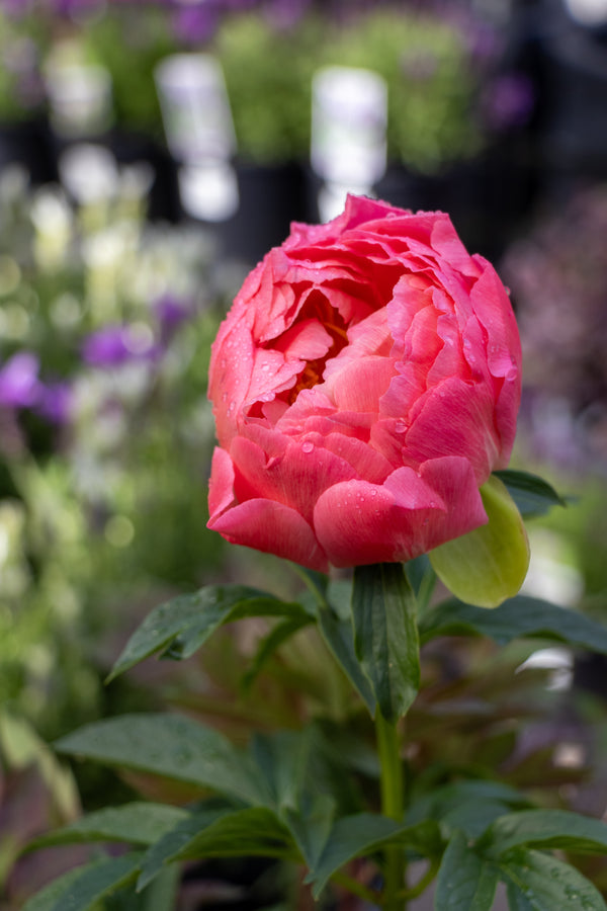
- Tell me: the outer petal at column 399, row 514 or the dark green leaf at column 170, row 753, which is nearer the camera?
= outer petal
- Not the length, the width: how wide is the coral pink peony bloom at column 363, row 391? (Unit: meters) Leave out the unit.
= 0.08
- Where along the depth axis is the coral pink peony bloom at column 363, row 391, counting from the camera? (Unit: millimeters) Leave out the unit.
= 369
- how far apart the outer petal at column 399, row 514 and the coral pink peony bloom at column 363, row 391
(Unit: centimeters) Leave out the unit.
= 3
